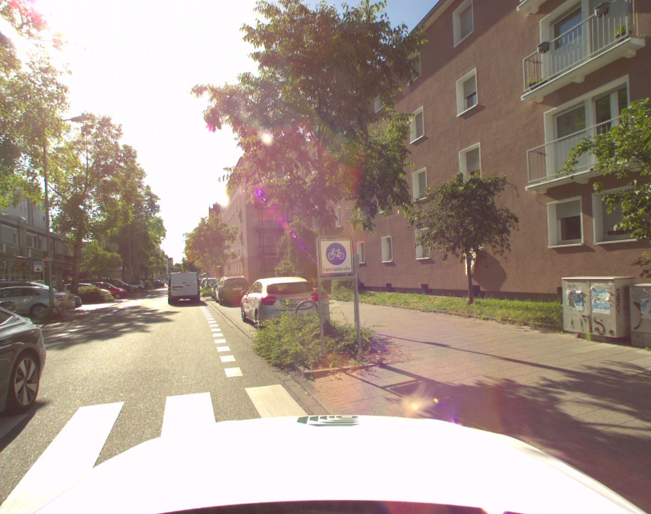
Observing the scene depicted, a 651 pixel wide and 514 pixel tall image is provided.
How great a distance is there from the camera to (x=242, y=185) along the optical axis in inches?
337

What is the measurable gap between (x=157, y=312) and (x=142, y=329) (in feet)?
19.5

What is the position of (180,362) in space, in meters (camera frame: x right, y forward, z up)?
(-2.60, 6.58, -1.87)

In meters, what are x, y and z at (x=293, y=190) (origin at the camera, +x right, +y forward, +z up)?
(-0.70, 8.19, 1.42)

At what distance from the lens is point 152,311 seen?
1709 centimetres

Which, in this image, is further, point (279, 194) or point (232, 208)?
point (232, 208)

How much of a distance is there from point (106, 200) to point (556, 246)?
91.1 ft

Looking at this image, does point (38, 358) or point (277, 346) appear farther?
point (277, 346)

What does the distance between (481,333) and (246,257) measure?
39643mm

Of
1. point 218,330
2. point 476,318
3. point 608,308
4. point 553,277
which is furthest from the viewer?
point 553,277

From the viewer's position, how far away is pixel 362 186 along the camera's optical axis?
25.2 ft

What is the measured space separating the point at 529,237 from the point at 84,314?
64.4 feet

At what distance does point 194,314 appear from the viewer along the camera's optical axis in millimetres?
14988

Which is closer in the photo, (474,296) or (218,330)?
(218,330)

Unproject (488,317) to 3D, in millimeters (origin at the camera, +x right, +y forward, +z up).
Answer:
(4224, 9688, -1568)

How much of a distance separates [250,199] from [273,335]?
347cm

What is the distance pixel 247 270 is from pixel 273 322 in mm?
37245

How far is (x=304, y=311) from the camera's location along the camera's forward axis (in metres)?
9.64

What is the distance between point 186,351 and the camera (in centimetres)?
762

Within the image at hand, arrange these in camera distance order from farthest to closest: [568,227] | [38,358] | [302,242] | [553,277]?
[302,242]
[568,227]
[553,277]
[38,358]

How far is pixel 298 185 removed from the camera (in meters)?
8.39

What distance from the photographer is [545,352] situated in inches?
236

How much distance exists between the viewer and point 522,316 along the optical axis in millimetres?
9103
